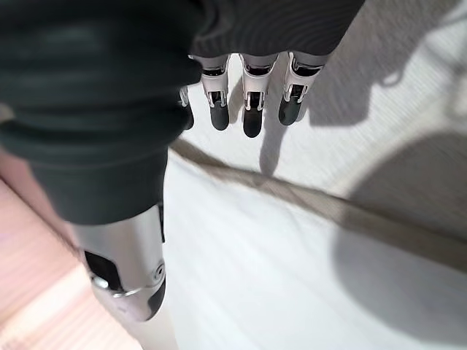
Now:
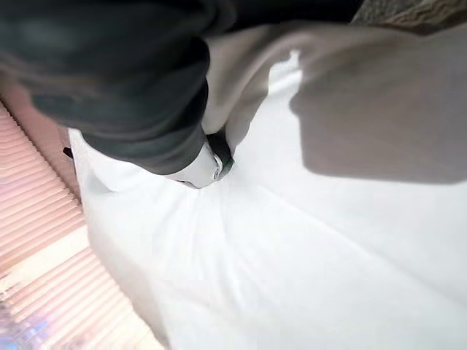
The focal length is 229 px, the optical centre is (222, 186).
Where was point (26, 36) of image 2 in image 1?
on the gripper
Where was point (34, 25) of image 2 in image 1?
on the gripper
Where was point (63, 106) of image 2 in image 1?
on the gripper
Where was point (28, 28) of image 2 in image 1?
on the gripper
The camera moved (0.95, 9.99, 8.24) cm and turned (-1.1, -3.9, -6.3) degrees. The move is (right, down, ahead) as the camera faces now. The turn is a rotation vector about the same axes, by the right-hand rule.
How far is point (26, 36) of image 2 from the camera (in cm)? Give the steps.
In image 1: it moves with the camera, so can't triangulate
Depth by eye ≈ 5.2 cm
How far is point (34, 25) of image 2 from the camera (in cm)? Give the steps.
In image 1: it moves with the camera, so can't triangulate
Depth by eye ≈ 5.4 cm
